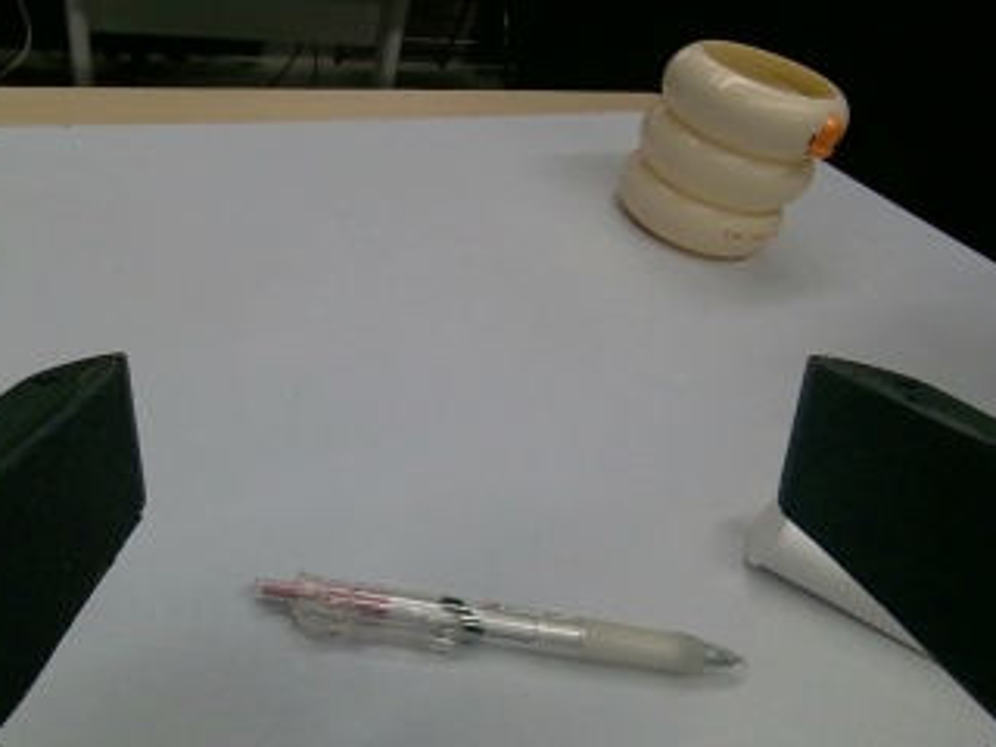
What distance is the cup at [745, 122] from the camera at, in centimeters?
About 35.4 centimeters.
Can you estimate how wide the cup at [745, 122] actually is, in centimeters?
Close to 9.6 centimeters.
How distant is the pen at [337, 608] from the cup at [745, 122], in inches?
Estimated: 12.7 inches.
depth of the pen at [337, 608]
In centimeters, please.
About 19.1 centimeters.
